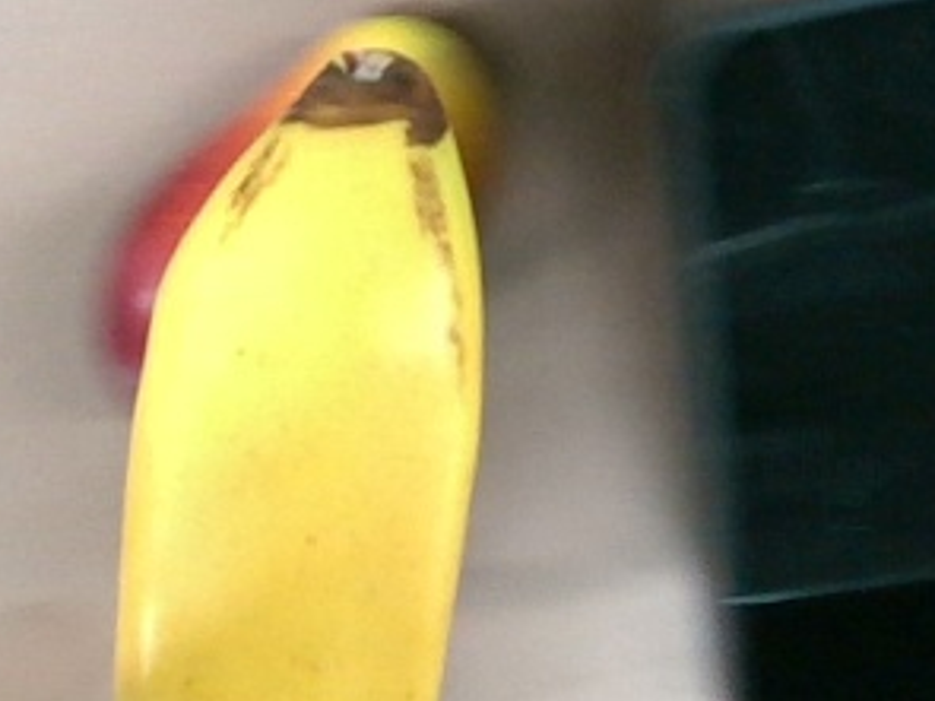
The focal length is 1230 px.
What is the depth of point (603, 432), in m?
0.37
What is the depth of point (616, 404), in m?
0.36
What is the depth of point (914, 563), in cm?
38.9
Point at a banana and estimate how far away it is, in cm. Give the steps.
Location: (309, 394)
Opposite edges: (125, 538), (456, 579)
Span in pixels = √((456 − 125)² + (579 − 538)²) = 334 px
Real span ≈ 3.6 cm
Distance from the camera = focal length × real span ÷ span in pixels = 1230 × 3.6 ÷ 334 = 13.3 cm
